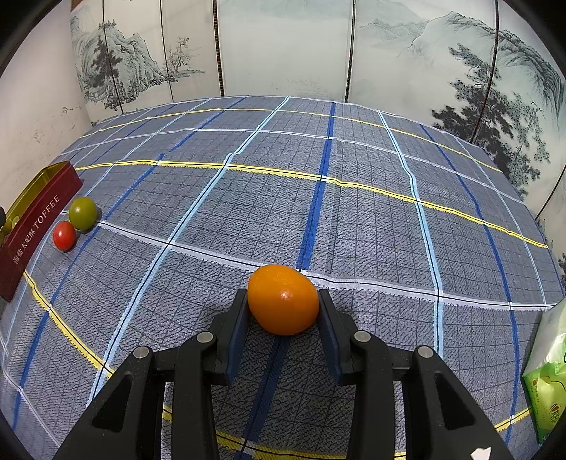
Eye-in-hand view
The camera depth at the blue checked tablecloth at 354,212 is 6.9in.
The camera depth at the glossy orange oval fruit at 283,299 is 3.7in.
The camera depth at pixel 313,417 is 3.3in.
The camera depth at pixel 352,259 is 5.7in.
The camera depth at pixel 272,217 is 6.8in.
The camera depth at pixel 391,150 is 10.2in.
The depth of pixel 144,285 is 5.2in.
The distance from the camera to pixel 318,199 is 7.3in.
